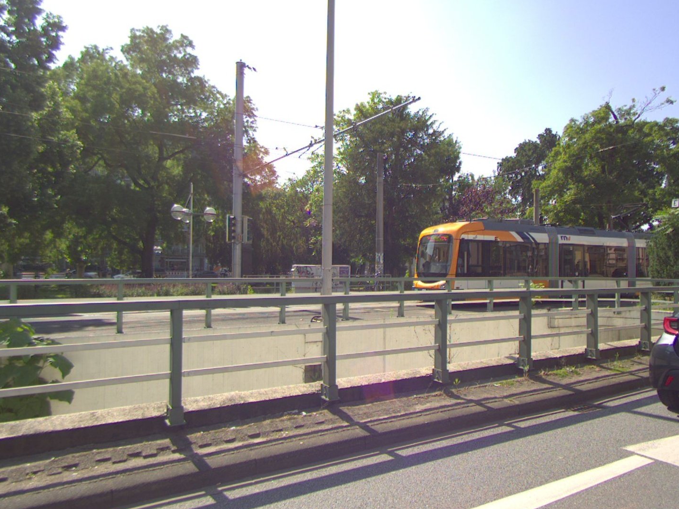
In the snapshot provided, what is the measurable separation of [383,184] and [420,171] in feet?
7.81

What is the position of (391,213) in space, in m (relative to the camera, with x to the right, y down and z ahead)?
(3.17, -2.39, 28.41)

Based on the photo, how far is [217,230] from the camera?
45.1 meters

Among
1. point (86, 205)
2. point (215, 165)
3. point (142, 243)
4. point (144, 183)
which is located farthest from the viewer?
point (142, 243)

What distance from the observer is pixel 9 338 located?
21.5ft

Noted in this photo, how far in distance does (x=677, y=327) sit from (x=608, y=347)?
302 centimetres

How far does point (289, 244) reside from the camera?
46153mm

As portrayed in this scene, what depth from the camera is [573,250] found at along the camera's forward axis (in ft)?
69.9

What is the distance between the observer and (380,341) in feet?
34.1

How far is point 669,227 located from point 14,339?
18.7 metres

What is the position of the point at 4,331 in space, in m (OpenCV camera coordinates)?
(-4.63, 1.02, 6.44)

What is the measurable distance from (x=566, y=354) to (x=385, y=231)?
2388cm

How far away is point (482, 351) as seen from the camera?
12.0 meters

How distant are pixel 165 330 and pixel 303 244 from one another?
3913 cm

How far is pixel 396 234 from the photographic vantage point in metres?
30.7

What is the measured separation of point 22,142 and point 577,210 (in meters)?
42.5

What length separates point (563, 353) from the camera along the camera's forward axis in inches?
270

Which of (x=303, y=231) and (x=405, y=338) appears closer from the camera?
(x=405, y=338)

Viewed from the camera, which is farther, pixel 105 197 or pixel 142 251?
pixel 142 251

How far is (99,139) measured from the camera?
3656 centimetres

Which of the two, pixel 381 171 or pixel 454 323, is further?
pixel 381 171

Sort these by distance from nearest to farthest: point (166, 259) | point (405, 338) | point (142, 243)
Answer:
point (405, 338)
point (142, 243)
point (166, 259)

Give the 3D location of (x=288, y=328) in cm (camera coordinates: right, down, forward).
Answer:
(-100, 140, 920)
